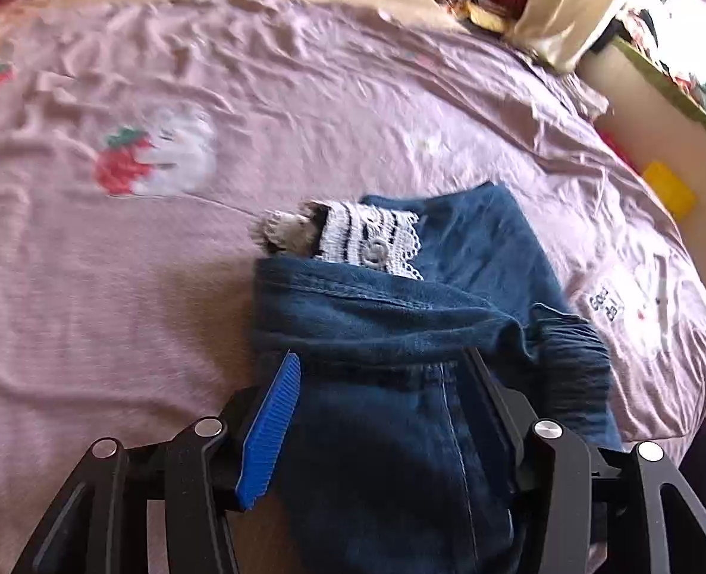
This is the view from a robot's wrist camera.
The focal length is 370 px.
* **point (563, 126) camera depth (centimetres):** 42.7
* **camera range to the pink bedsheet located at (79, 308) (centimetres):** 14.8
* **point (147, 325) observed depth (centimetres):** 15.4
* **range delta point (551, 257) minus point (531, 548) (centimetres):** 20.8
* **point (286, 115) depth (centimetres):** 26.9
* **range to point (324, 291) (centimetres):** 14.7
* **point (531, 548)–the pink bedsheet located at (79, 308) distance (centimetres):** 20.0
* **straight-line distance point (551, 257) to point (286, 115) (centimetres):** 23.8
